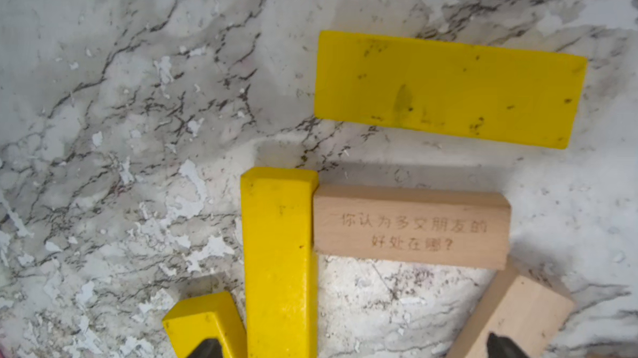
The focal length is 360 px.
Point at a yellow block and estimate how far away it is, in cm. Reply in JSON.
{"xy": [437, 87], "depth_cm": 12.6}
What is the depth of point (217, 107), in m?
0.156
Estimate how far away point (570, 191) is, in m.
0.141
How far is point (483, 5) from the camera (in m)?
0.132
